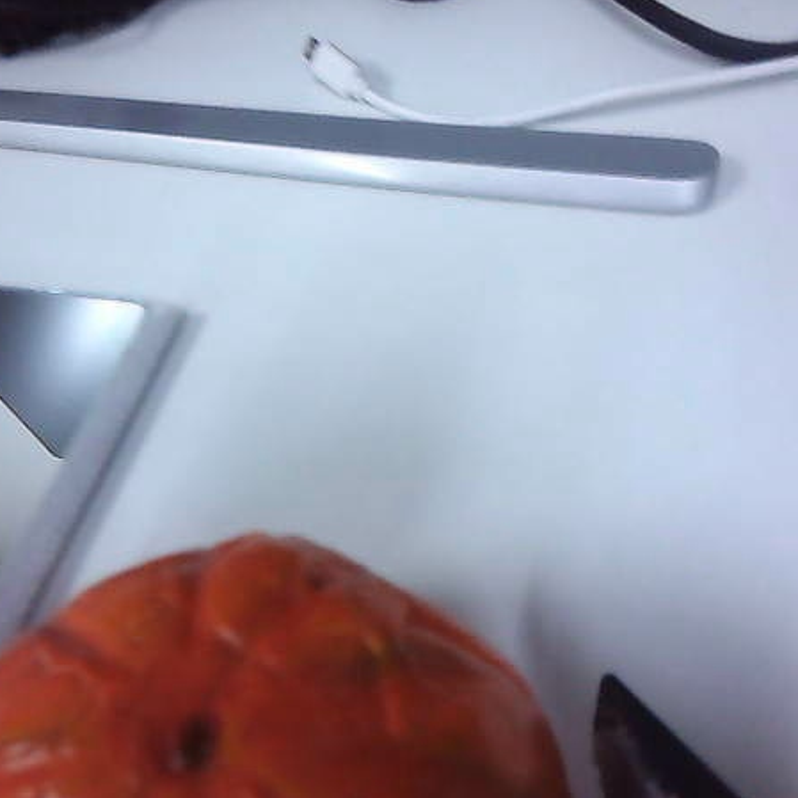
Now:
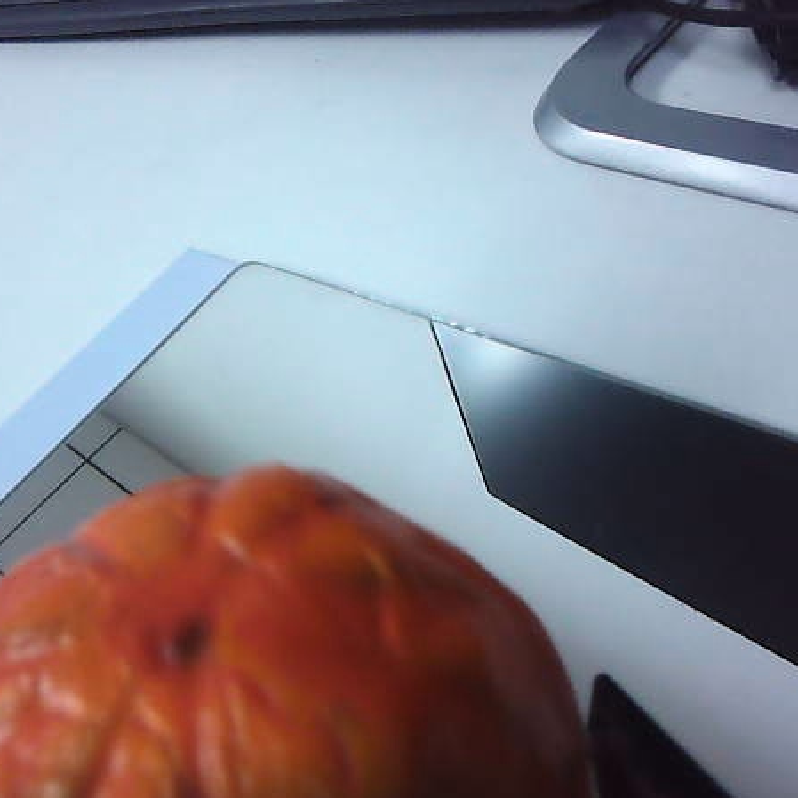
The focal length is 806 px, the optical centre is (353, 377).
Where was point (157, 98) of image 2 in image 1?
out of view
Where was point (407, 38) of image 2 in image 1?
out of view
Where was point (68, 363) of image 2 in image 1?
out of view
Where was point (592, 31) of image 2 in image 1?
out of view
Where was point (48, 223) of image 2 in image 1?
out of view
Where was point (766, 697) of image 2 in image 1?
out of view
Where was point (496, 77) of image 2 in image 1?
out of view
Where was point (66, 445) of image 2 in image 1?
out of view
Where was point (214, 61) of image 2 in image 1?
out of view
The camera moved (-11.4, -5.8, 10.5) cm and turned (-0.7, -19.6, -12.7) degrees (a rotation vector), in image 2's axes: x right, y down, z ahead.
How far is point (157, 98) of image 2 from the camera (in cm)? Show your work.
In image 1: out of view, so can't triangulate
Estimated depth ≈ 33.2 cm
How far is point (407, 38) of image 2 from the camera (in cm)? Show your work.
In image 1: out of view, so can't triangulate
Estimated depth ≈ 30.3 cm
